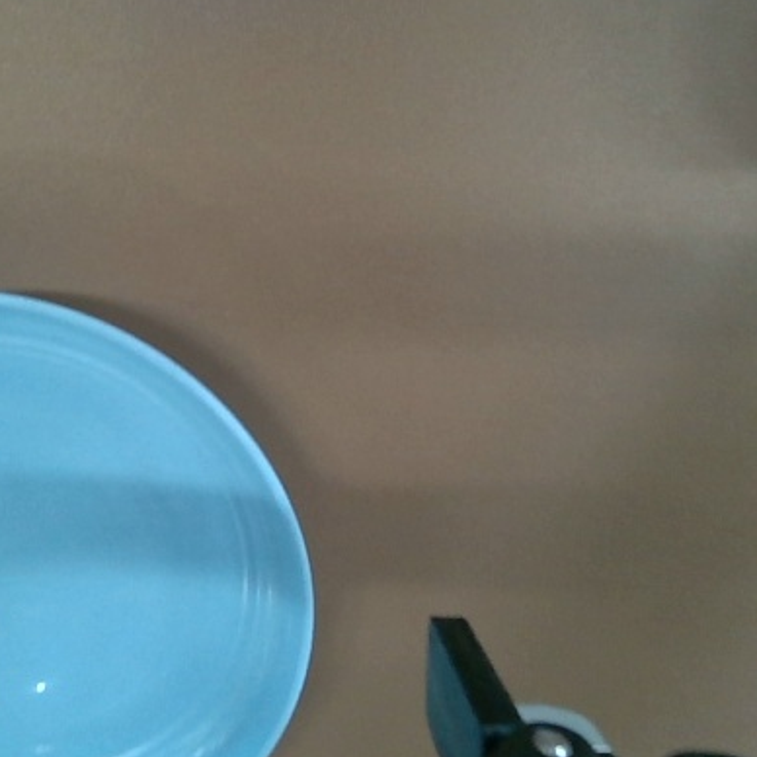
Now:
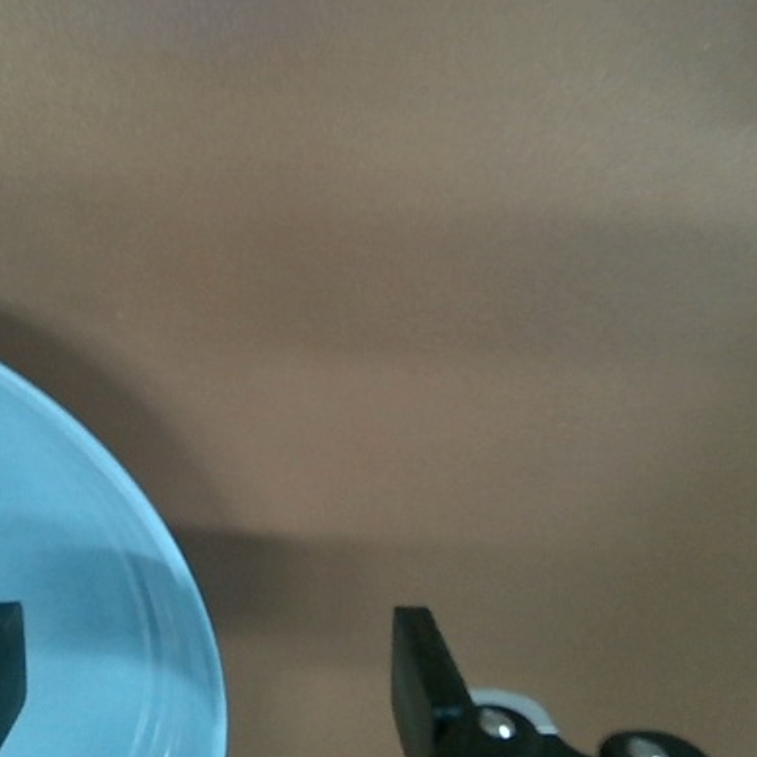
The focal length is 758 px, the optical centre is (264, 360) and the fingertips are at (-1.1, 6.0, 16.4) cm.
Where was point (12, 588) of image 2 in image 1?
[142, 526]
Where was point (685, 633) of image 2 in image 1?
[656, 551]
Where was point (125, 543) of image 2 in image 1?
[232, 485]
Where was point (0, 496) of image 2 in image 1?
[136, 452]
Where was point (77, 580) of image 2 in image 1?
[193, 518]
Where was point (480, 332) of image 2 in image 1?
[493, 321]
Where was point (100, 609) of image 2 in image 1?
[210, 541]
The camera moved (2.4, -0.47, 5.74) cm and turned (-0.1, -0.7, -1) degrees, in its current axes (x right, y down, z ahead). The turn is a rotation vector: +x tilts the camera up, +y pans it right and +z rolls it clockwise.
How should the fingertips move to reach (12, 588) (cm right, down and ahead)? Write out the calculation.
In image 1: (142, 526)
Lens distortion: small
Without the rotation = (142, 526) rotated by (0.1, 0.7, 1) degrees = (149, 522)
Shift in x = 149 - 12 = 137 px
Pixels from centre = 149 - 264 = -115 px
Depth = (focal length * move right - pixels from centre * move ahead) / shift = (758 * 2.4 - (-115) * 5.74) / 137 = (1819.2 - (-660.1)) / 137 = 2479.3 / 137 = 18.1 cm
Right of the camera = (x - centre x) * depth / focal length = (12 - 264) * 18.1 / 758 = -6.0 cm
Down from the camera = (y - centre y) * depth / focal length = (588 - 360) * 18.1 / 758 = 5.4 cm
Offset = (right, down, depth) - fingertips = (-6.0, 5.4, 18.1) - (-1.1, 6.0, 16.4) = (-4.9, -0.6, 1.7) cm
Between the fingers? no
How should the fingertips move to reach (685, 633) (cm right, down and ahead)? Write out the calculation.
In image 1: (656, 551)
Lens distortion: small
Without the rotation = (656, 551) rotated by (0.1, 0.7, 1) degrees = (664, 558)
Shift in y = 558 - 633 = -75 px
Pixels from centre = 558 - 360 = 198 px
Depth = (focal length * move down - pixels from centre * move ahead) / shift = (758 * (-0.47) - 198 * 5.74) / (-75) = (-356.26 - 1136.52) / (-75) = -1492.78 / (-75) = 19.9 cm
Right of the camera ~ 11.2 cm
Down from the camera ~ 7.3 cm
Offset = (right, down, depth) - fingertips = (11.2, 7.3, 19.9) - (-1.1, 6.0, 16.4) = (12.3, 1.3, 3.5) cm
Between the fingers? no
